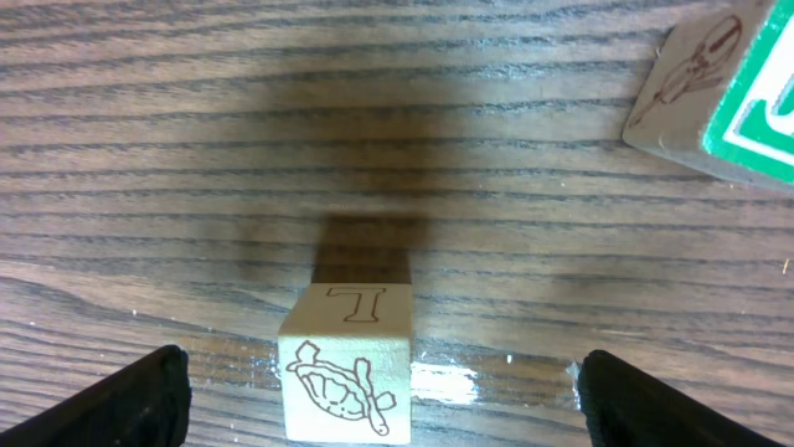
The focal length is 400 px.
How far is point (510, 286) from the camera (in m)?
0.11
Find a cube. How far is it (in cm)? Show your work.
Location: (345, 333)
Edge pixels: (279, 361), (410, 364)
Apparent size = √((410 - 279)² + (364 - 361)²) = 131 px
Real size ≈ 2.7 cm
Depth = focal length × real size / apparent size = 400 × 2.7 / 131 = 8.2 cm
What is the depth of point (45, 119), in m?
0.11
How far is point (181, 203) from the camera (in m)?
0.11
